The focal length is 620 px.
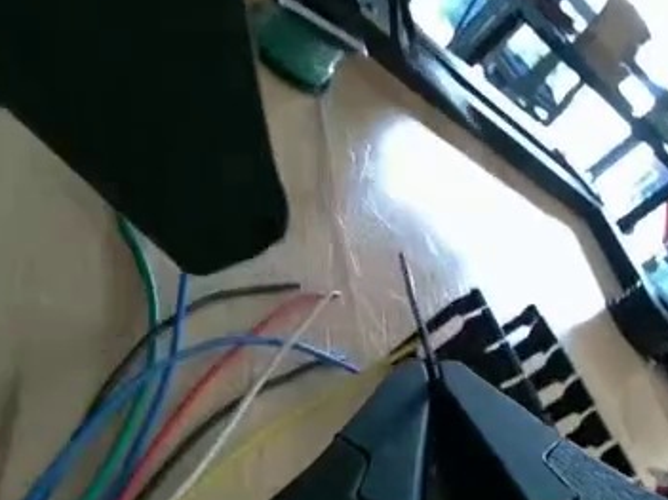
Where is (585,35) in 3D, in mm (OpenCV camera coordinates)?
(816, -696, 1976)

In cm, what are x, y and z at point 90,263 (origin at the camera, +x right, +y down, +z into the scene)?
(-6.7, 0.4, 17.6)

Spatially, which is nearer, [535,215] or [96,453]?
[96,453]

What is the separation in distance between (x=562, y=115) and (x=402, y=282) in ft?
9.973

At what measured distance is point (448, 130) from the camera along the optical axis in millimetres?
489

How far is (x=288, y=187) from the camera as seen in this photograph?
0.272m

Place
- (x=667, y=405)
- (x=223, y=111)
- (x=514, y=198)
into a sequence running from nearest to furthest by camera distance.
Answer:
1. (x=223, y=111)
2. (x=667, y=405)
3. (x=514, y=198)

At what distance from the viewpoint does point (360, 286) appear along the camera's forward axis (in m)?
0.260

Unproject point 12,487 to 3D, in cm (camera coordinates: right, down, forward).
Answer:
(-6.5, 4.8, 12.6)

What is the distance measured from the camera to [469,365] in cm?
21.4

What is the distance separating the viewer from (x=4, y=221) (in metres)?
0.166

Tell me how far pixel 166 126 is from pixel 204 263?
1.6cm

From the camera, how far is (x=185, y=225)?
67 millimetres

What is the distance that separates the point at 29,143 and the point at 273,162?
0.492ft

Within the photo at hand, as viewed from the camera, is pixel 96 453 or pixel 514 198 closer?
pixel 96 453

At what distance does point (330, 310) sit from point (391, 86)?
10.63 inches

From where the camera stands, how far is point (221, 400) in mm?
174

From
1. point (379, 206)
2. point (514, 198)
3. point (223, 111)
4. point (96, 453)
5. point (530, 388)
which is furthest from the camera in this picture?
point (514, 198)

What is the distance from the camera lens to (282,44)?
13.25 inches

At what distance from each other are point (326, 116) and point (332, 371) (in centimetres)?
17.8

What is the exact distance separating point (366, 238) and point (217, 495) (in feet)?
0.521

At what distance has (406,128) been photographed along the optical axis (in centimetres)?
42.5

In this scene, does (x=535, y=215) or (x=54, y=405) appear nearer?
(x=54, y=405)
